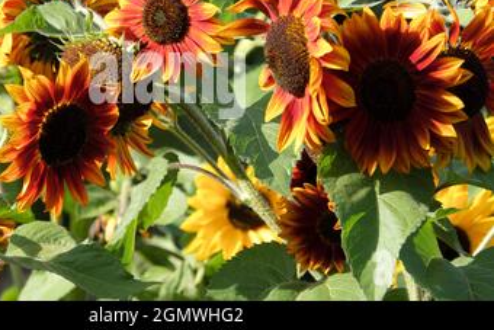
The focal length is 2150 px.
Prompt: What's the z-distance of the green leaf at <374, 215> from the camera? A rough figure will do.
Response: about 4 ft

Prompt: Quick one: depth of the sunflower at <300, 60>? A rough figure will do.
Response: about 5 ft

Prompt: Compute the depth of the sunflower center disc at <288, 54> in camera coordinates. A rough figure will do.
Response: about 5 ft

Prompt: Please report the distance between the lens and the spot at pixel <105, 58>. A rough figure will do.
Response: about 5 ft

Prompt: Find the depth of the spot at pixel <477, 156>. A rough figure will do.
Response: about 5 ft

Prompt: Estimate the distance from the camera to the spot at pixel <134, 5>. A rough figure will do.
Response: about 5 ft

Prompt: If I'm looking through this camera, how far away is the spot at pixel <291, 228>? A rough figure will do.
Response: about 5 ft

